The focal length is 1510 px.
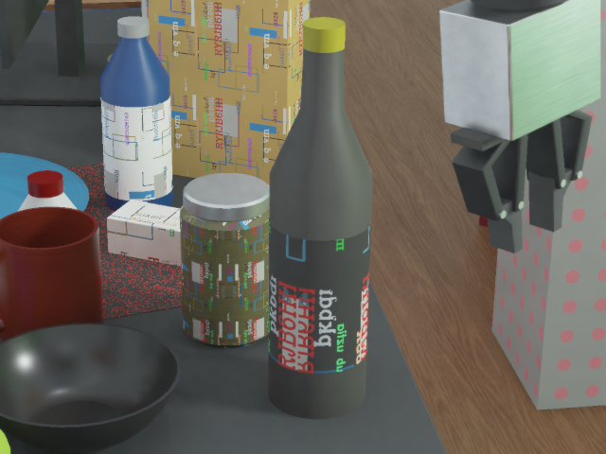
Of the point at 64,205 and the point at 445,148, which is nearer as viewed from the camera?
the point at 64,205

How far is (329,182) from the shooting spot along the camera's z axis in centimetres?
107.2

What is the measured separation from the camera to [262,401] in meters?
1.171

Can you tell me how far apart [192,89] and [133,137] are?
0.111 metres

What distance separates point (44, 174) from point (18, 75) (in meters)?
0.610

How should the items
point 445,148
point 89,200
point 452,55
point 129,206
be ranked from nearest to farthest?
1. point 452,55
2. point 129,206
3. point 89,200
4. point 445,148

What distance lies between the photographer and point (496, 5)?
30.62 inches

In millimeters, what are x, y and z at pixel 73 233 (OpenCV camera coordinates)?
(-191, 5, 1251)

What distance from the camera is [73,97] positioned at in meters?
1.779

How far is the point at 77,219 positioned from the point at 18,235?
0.164 feet

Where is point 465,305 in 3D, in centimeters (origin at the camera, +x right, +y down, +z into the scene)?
(32.3, 15.7, 299.8)

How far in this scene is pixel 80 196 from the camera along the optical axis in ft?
4.865

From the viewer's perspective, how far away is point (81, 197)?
1480 mm

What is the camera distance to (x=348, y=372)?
1141mm

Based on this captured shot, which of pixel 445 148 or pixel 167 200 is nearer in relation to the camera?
pixel 167 200

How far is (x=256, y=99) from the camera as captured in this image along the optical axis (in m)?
1.518

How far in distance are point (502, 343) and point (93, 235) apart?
173.0cm
